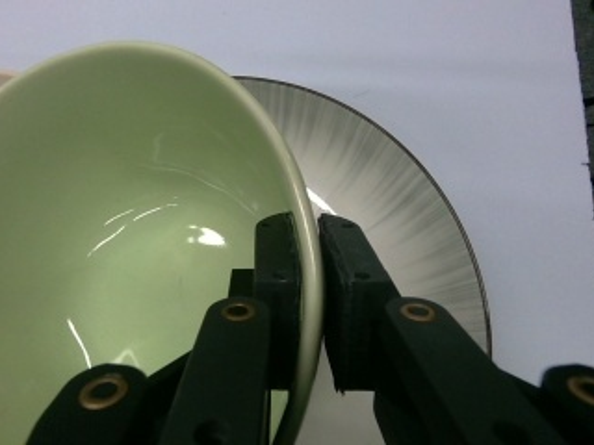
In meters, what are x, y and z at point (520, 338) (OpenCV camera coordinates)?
(0.078, 0.041, 0.146)

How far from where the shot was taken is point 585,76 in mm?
1147

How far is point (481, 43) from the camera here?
187 mm

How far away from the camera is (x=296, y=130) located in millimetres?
160

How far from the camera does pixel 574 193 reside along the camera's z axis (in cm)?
16.2

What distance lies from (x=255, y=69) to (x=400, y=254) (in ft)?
0.366

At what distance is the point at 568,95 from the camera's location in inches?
6.96

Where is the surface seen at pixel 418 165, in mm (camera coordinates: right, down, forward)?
(40, -19, 136)

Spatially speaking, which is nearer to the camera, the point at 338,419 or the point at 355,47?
the point at 338,419

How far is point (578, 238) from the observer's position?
15.6 centimetres

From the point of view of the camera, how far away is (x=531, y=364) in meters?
0.144

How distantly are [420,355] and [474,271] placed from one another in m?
0.073

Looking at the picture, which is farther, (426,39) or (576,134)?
(426,39)

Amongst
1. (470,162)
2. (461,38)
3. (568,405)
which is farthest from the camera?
(461,38)

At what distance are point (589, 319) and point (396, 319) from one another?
11.8cm

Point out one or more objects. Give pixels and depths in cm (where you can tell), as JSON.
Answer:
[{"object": "green bowl", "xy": [108, 240]}, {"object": "grey plate", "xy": [398, 223], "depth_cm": 14.5}]

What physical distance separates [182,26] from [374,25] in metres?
0.097

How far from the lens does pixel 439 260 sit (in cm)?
13.4
